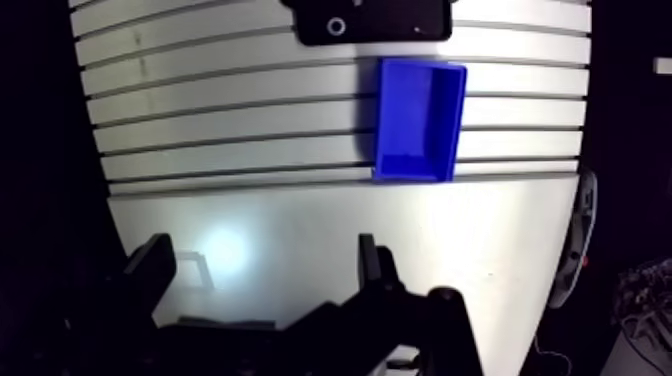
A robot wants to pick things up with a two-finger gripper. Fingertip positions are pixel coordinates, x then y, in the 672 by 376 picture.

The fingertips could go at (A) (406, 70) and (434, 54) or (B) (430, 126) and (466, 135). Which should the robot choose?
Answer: B

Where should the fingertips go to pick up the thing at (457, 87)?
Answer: [[432, 120], [467, 120]]

